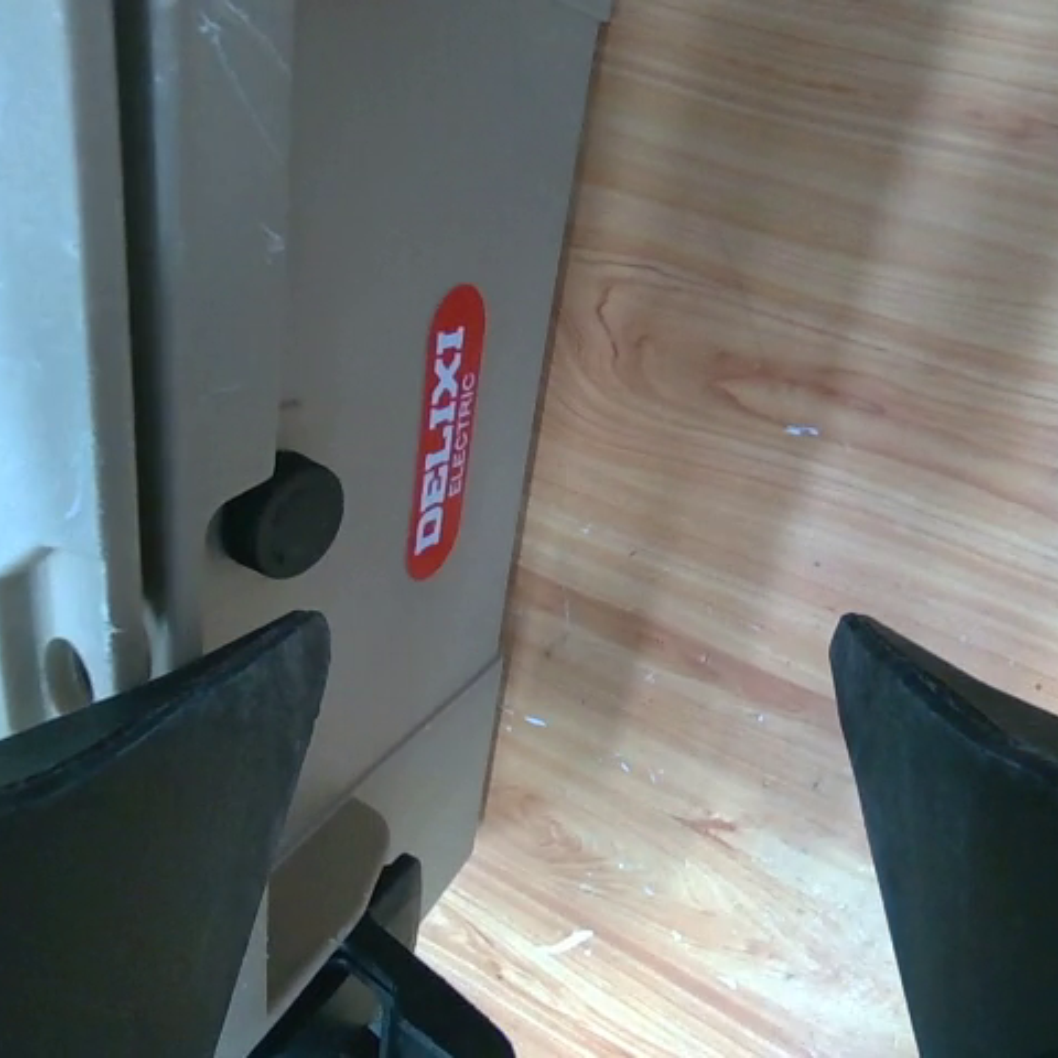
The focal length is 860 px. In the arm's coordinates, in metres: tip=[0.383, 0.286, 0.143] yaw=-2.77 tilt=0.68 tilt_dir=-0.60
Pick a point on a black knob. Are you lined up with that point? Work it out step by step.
Black knob: at (281, 512)
Going straight down, the gripper lands at: (761, 471)
Error right in the picture ≈ -0.046 m
Error up in the picture ≈ 0.021 m, after correcting for the viewing angle (in raw pixels, the point is below the landing spot)
Picture right, in the arm's axes = (cos(yaw), sin(yaw)) = (cos(-2.77), sin(-2.77)) = (-0.932, -0.363)
Picture up, in the arm's axes = (-sin(yaw), cos(yaw)) = (0.363, -0.932)
Move = error right · picture right + error up · picture up = -0.046 · (-0.932, -0.363) + 0.021 · (0.363, -0.932) = (0.050, -0.003) m
New position = tip + move = (0.383, 0.286) + (0.050, -0.003) = (0.433, 0.283) m
Length of the move = √(0.050² + (-0.003)²) = 0.050 m
Lined up (within 0.02 m)? 0.050 ≥ 0.02, so no
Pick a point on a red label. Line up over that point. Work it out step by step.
Red label: at (444, 428)
Going straight down, the gripper lands at: (761, 471)
Error right in the picture ≈ -0.062 m
Error up in the picture ≈ 0.021 m
Picture right, in the arm's axes = (cos(yaw), sin(yaw)) = (cos(-2.77), sin(-2.77)) = (-0.932, -0.363)
Picture up, in the arm's axes = (-sin(yaw), cos(yaw)) = (0.363, -0.932)
Move = error right · picture right + error up · picture up = -0.062 · (-0.932, -0.363) + 0.021 · (0.363, -0.932) = (0.065, 0.003) m
New position = tip + move = (0.383, 0.286) + (0.065, 0.003) = (0.448, 0.289) m
Length of the move = √(0.065² + 0.003²) = 0.065 m
Lined up to begin with (within 0.02 m)? 0.065 ≥ 0.02, so no
